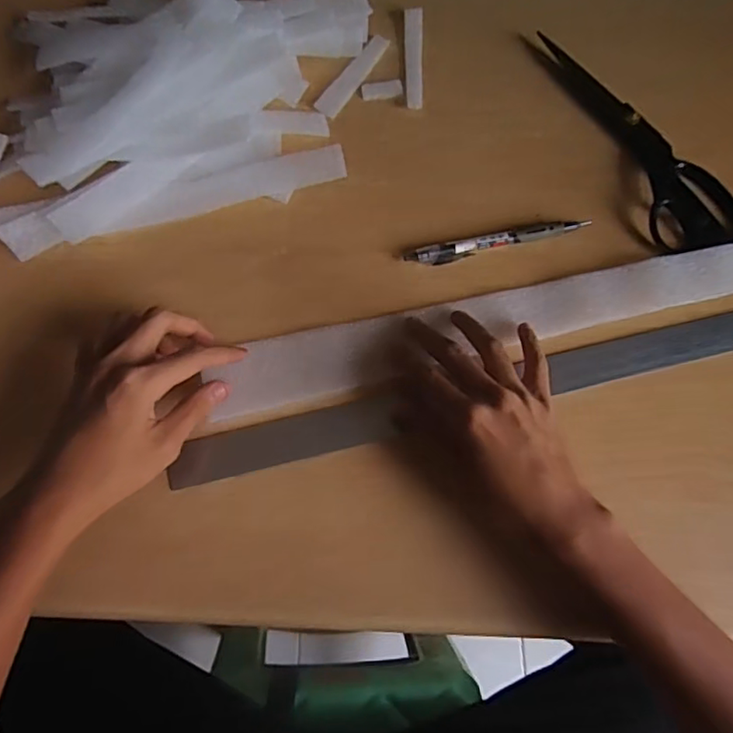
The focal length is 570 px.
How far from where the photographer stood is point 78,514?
30.2 centimetres

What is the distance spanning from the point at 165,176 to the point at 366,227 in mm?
159

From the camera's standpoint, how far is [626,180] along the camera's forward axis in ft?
1.525

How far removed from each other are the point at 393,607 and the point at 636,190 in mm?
368

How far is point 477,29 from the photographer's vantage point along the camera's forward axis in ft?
1.675

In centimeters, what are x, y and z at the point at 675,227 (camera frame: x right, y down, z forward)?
(24.0, -10.8, 44.8)

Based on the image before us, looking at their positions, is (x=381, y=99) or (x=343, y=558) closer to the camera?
(x=343, y=558)

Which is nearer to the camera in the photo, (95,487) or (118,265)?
(95,487)

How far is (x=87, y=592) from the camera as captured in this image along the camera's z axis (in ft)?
1.098

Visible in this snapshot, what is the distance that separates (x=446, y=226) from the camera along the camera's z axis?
0.437 m

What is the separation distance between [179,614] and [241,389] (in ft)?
0.470

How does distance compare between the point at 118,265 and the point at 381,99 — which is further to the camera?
the point at 381,99

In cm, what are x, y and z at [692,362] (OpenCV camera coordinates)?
(23.4, -0.3, 41.7)

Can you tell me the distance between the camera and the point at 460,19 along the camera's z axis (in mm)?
514

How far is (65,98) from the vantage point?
0.413m

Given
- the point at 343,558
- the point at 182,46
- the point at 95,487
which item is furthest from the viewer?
the point at 182,46

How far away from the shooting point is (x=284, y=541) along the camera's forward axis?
359 millimetres

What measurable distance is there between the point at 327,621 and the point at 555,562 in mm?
139

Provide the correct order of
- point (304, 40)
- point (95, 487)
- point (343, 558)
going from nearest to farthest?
point (95, 487) < point (343, 558) < point (304, 40)

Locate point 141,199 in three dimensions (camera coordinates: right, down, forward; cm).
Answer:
(-17.0, -12.6, 42.2)

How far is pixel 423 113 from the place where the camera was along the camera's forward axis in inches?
18.72

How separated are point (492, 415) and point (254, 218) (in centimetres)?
23.9

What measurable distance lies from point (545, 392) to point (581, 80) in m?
0.300
